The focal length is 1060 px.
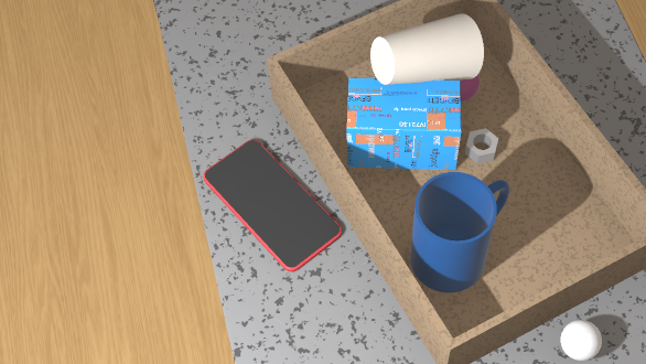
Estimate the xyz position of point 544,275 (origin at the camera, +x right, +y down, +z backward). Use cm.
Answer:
(22.8, 9.6, -108.2)

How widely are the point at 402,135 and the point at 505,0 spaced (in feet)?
0.92

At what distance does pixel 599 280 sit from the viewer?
1034 millimetres

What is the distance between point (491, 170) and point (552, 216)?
85 millimetres

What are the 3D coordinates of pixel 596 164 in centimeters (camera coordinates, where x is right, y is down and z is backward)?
(28.9, -1.8, -110.4)

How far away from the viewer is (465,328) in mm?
1056

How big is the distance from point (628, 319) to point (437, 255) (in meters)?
0.22

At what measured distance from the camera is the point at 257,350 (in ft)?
3.46

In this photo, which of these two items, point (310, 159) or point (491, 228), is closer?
point (491, 228)

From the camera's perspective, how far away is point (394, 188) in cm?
114.0

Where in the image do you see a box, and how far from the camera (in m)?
[404, 124], 1.087 m

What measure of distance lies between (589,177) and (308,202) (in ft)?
1.00

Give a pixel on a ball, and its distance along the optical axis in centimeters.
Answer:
(581, 340), 100.9 centimeters

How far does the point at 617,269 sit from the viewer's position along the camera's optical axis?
1036 mm

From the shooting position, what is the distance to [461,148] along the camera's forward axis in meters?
1.16

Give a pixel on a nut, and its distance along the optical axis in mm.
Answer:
(484,138), 1157 mm

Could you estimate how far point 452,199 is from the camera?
41.67 inches

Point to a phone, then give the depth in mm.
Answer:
(272, 205), 1128 mm

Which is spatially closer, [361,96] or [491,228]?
[491,228]

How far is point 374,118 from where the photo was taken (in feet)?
3.58
